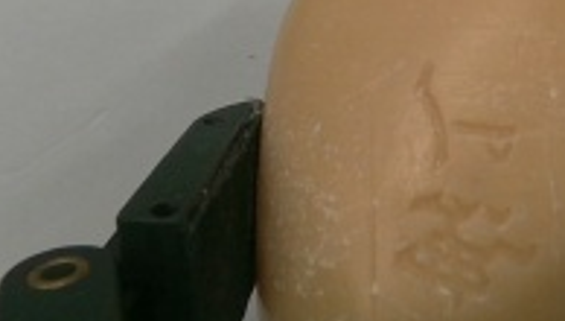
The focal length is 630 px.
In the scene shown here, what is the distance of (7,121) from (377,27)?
0.11 meters

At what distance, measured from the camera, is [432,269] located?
0.07m

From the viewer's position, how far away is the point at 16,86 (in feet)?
0.53

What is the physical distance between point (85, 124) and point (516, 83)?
0.11 metres

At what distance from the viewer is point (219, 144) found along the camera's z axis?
0.09 metres

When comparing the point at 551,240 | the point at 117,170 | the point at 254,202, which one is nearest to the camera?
the point at 551,240

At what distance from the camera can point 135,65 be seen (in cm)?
16.0

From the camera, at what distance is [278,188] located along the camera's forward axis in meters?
0.09

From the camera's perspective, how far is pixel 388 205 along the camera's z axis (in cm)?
7.4

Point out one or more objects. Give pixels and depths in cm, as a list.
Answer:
- tan soap bar [464, 199]: 7.2 cm

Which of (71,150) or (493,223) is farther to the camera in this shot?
(71,150)

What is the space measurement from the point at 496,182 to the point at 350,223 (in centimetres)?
1.8

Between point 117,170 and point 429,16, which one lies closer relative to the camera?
point 429,16

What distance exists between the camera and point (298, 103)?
0.09 meters

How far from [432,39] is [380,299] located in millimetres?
33

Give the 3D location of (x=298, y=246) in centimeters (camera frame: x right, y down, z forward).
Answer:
(0.2, 1.0, 8.0)

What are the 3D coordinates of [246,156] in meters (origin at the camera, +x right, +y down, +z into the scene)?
(-0.005, -0.001, 0.088)

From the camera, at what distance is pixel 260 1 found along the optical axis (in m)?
0.16
